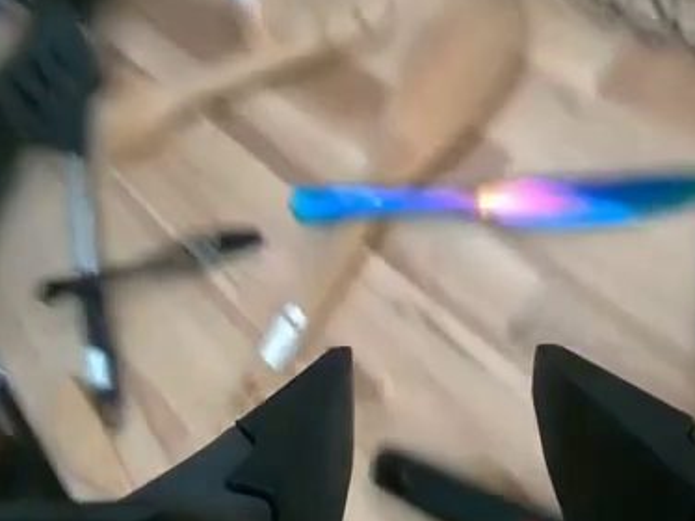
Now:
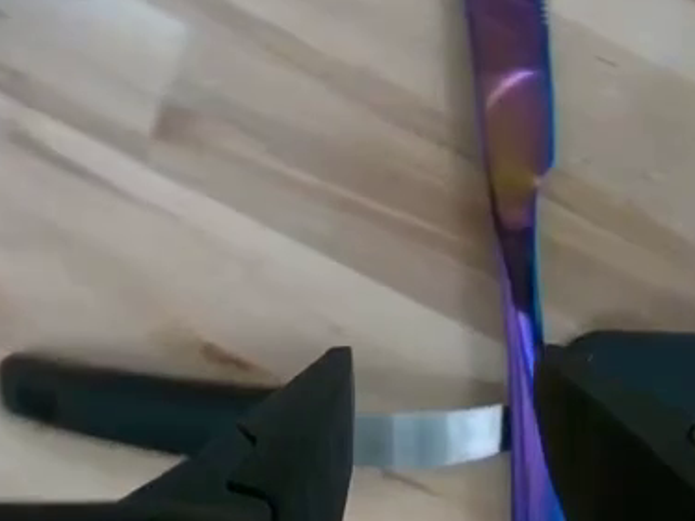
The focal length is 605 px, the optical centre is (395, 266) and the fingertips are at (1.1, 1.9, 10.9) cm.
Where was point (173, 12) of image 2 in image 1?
[536, 273]
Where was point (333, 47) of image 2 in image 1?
[629, 307]
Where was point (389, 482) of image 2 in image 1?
out of view
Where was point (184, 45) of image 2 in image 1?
[537, 291]
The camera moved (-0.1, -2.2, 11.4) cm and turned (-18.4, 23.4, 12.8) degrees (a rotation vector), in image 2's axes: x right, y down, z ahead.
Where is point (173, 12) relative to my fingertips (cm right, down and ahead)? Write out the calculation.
In image 1: (536, 273)
Lens distortion: small
With the camera's turn undone = (536, 273) rotated by (18.4, -23.4, -12.8) degrees = (261, 67)
Disparity in x = 261 − 173 = 88 px
Pixels from centre = 261 − 395 = -134 px
Depth = (focal length × move right − pixels from centre × move ahead) ÷ disparity = (605 × (-0.1) − (-134) × 11.4) ÷ 88 = (-60.5 − (-1527.6)) ÷ 88 = 1467.1 ÷ 88 = 16.7 cm
Right of the camera = (x − centre x) × depth ÷ focal length = (173 − 395) × 16.7 ÷ 605 = -6.1 cm
Down from the camera = (y − centre y) × depth ÷ focal length = (12 − 266) × 16.7 ÷ 605 = -7.0 cm
Offset = (right, down, depth) − fingertips = (-6.1, -7.0, 16.7) − (1.1, 1.9, 10.9) = (-7.2, -8.9, 5.8) cm
Between the fingers? no
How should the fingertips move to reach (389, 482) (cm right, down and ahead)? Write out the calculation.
In image 1: out of view, so can't triangulate
Estimated depth ≈ 19.4 cm
Right of the camera = (x − centre x) × depth ÷ focal length = (389 − 395) × 19.4 ÷ 605 = -0.2 cm
Down from the camera = (y − centre y) × depth ÷ focal length = (482 − 266) × 19.4 ÷ 605 = 6.9 cm
Offset = (right, down, depth) − fingertips = (-0.2, 6.9, 19.4) − (1.1, 1.9, 10.9) = (-1.3, 5.0, 8.5) cm
Between the fingers? no
